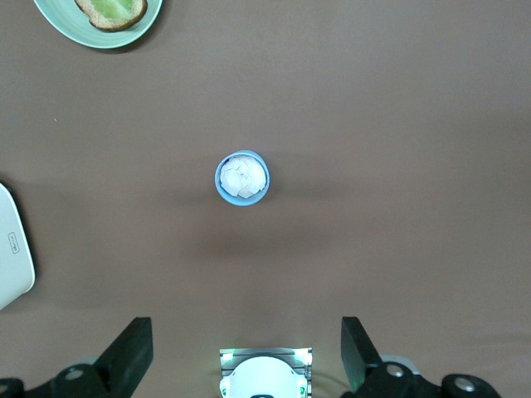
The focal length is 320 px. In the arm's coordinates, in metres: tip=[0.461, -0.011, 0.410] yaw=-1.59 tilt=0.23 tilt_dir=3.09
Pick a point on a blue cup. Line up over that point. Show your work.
Blue cup: pixel (236, 201)
Spot straight below the gripper: (262, 174)
Gap right in the image: about -0.038 m
Gap up in the image: about -0.038 m
Image right, in the arm's axes = (cos(yaw), sin(yaw)) = (cos(-1.59), sin(-1.59)) = (-0.019, -1.000)
Image up, in the arm's axes = (-sin(yaw), cos(yaw)) = (1.000, -0.019)
Move = gap right * image right + gap up * image up = -0.038 * (-0.019, -1.000) + (-0.038) * (1.000, -0.019) = (-0.037, 0.039) m
Goal = tip + move = (0.461, -0.011) + (-0.037, 0.039) = (0.424, 0.028) m
Length of the move = sqrt((-0.037)^2 + 0.039^2) = 0.054 m
Lined up already (within 0.02 m)? 0.054 >= 0.02, so no
